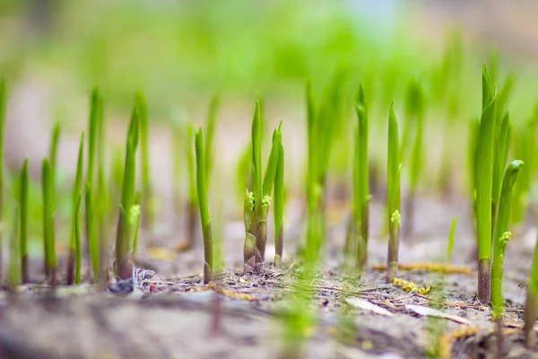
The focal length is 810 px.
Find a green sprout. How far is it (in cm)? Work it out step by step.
Pixel: (484, 184)
Opposite edges: (482, 302), (486, 67)
Size in the image = √((486 - 482)² + (302 - 67)²) = 235 px
Real size ≈ 12.8 cm
Depth = focal length × real size / size in the image = 810 × 12.8 / 235 = 44.1 cm
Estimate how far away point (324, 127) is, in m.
0.568
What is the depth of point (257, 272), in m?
0.455
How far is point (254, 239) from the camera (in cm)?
45.4
